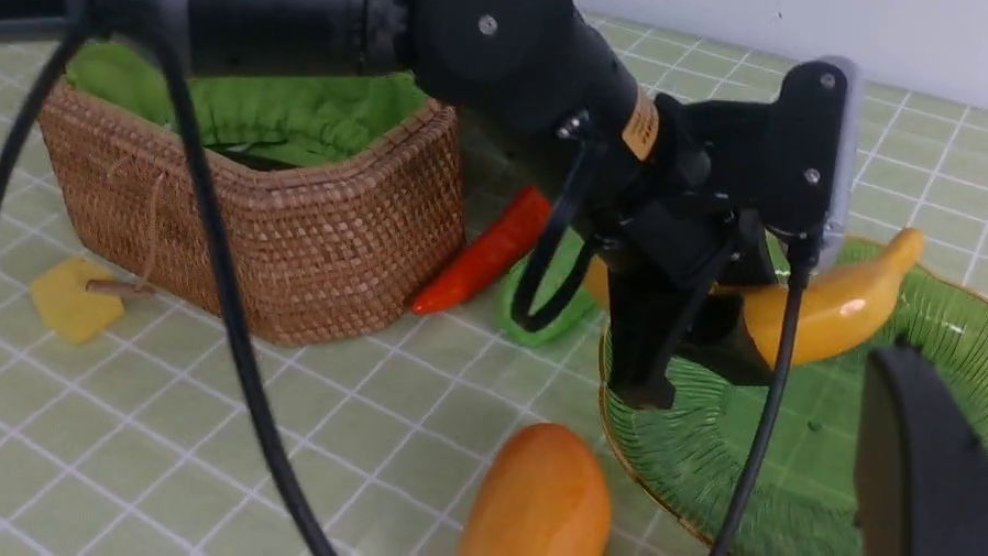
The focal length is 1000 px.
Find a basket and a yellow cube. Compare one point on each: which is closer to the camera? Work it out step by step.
Basket: at (313, 227), depth ~ 55.1 cm
Yellow cube: at (75, 296), depth ~ 62.0 cm
Depths: 55.1 < 62.0
Answer: basket
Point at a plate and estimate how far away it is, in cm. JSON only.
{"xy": [939, 336], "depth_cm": 59.0}
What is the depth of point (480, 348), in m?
0.615
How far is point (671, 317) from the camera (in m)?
0.396
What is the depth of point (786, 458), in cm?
55.0
